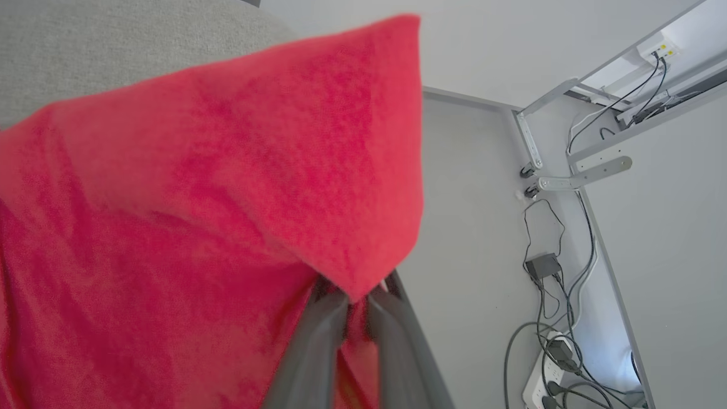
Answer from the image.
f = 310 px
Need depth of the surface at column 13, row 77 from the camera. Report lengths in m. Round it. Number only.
0.19
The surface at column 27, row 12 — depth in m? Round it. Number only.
0.21
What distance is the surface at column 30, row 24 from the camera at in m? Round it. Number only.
0.21
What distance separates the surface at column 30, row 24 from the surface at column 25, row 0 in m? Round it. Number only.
0.03
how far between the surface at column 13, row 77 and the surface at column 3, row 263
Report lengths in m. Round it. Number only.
0.15
